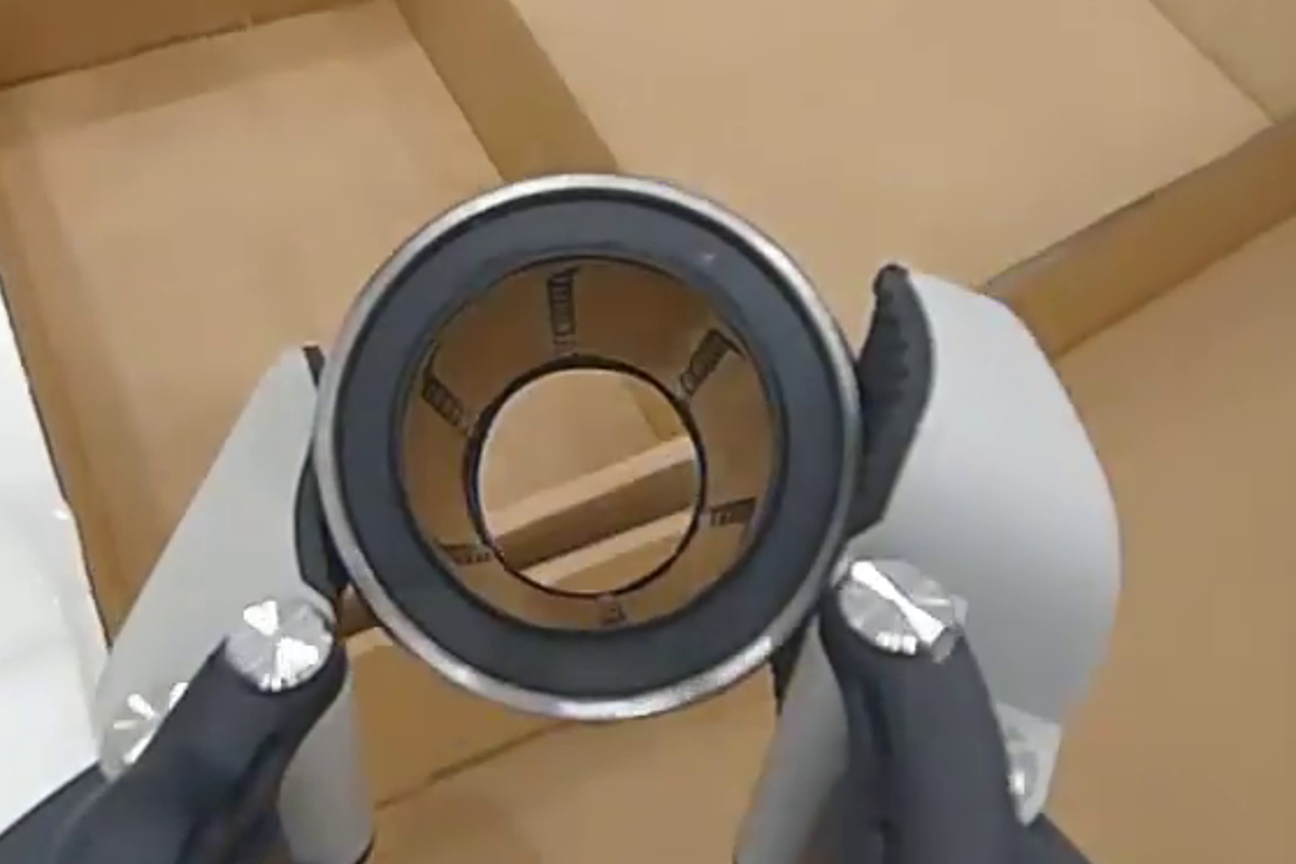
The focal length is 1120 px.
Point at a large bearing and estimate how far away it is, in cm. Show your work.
Location: (572, 656)
Endpoints: (314, 448), (855, 448)
Size in the image = 855 - 314 = 541 px
Real size ~ 5.2 cm
Depth = focal length * real size / size in the image = 1120 * 5.2 / 541 = 10.8 cm
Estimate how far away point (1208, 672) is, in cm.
27.8
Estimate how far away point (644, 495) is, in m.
0.350
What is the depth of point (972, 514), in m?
0.093
